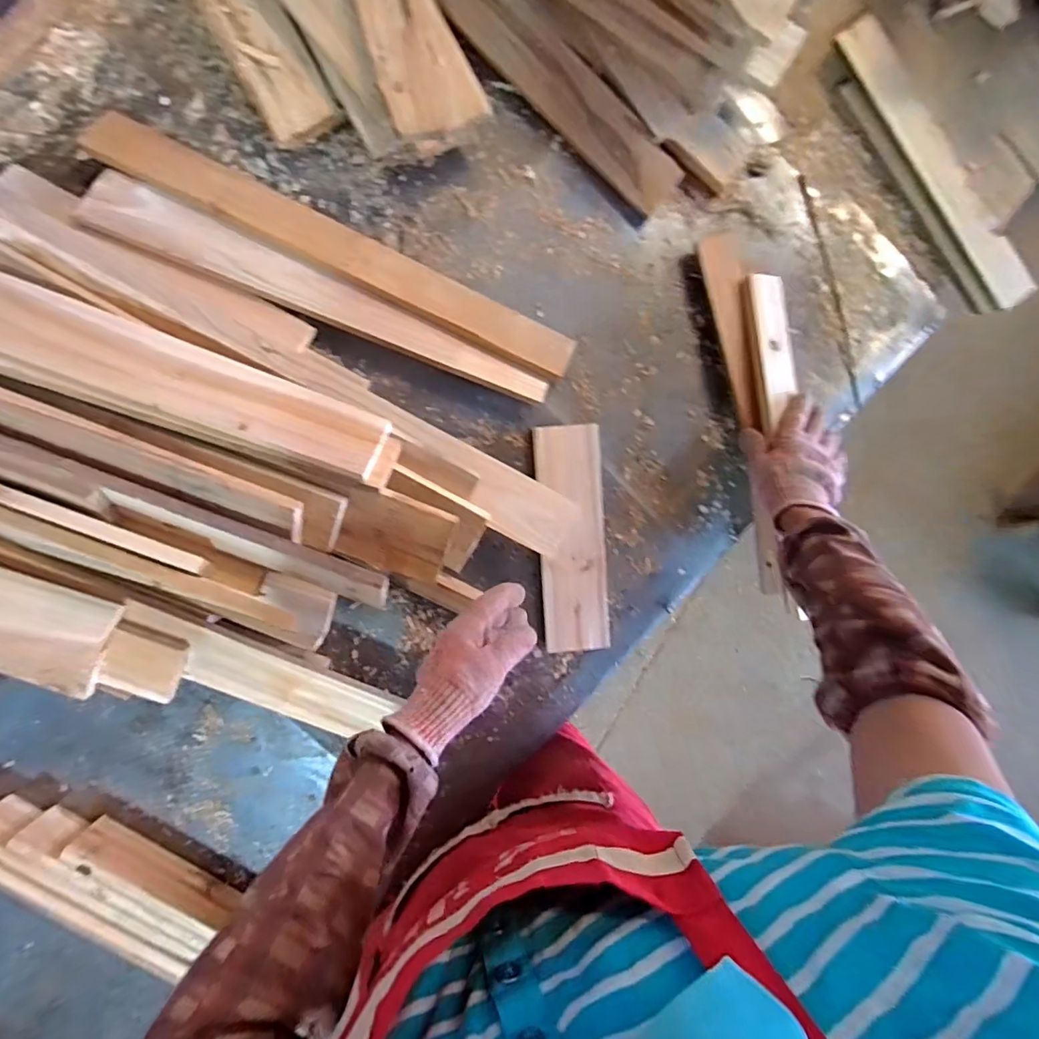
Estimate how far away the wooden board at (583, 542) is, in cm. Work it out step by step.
Endpoints: (565, 424), (579, 652)
Actual size: about 28.6 cm
Apparent size = sqrt((579 - 565)^2 + (652 - 424)^2) = 228 px
Focal length: about 520 px
Depth = focal length * actual size / apparent size = 520 * 28.6 / 228 = 65.2 cm
